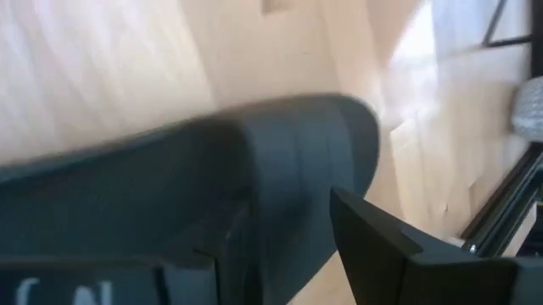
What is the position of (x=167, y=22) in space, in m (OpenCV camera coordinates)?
(-0.049, -0.062, 0.131)

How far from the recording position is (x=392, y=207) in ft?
0.85

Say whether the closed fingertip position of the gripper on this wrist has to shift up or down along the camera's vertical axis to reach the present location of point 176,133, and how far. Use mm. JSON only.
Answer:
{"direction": "up", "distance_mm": 27}

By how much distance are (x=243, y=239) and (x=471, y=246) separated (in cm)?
35.8

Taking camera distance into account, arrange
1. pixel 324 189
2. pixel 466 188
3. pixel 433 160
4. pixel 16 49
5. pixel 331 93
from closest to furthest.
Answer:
pixel 16 49
pixel 324 189
pixel 331 93
pixel 433 160
pixel 466 188

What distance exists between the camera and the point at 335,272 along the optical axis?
0.22m

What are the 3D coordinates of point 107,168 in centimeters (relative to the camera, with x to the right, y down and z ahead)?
(-6.7, 0.7, 11.3)

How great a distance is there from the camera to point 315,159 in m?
0.14

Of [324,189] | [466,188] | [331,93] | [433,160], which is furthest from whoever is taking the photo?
[466,188]

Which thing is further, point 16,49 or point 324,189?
point 324,189

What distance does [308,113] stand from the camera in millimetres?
139

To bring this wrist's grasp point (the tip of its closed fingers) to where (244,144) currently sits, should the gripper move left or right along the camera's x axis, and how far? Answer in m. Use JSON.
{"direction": "left", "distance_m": 0.022}

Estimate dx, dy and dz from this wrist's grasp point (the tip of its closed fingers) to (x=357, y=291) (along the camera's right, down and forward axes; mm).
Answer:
(14, 21, -31)

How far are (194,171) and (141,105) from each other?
0.04 m

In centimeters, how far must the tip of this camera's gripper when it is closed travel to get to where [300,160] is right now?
2.6

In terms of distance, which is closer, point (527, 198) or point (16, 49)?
point (16, 49)

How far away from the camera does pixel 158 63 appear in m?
0.13

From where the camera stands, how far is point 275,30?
0.541ft

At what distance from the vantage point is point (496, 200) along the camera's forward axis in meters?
0.39

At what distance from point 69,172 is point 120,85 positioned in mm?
43

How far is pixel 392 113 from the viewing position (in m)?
0.24

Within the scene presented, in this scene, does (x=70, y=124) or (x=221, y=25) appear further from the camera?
(x=221, y=25)

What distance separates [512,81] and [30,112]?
1.769 ft

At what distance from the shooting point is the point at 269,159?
12.0cm

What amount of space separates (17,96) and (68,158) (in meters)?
0.03

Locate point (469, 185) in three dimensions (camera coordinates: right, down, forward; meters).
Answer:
(0.257, 0.044, 0.354)

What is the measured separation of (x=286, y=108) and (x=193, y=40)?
0.191 feet
